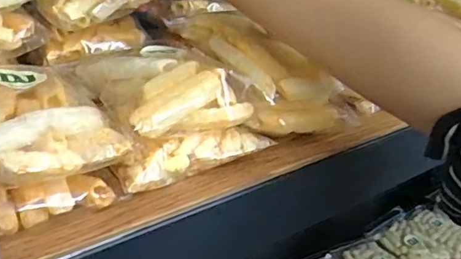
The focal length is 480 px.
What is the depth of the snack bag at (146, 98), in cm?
28.4
